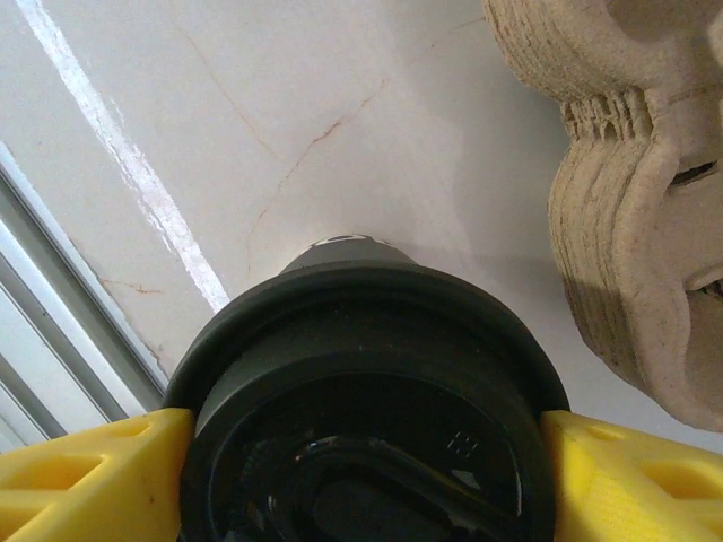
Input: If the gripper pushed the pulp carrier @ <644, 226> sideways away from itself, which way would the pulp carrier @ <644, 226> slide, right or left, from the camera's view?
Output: Right
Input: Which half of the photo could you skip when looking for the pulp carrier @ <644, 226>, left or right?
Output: Left
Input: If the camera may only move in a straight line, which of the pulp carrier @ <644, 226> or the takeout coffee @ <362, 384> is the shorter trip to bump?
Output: The takeout coffee
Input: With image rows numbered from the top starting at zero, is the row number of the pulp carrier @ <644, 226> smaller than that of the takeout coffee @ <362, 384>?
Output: Yes
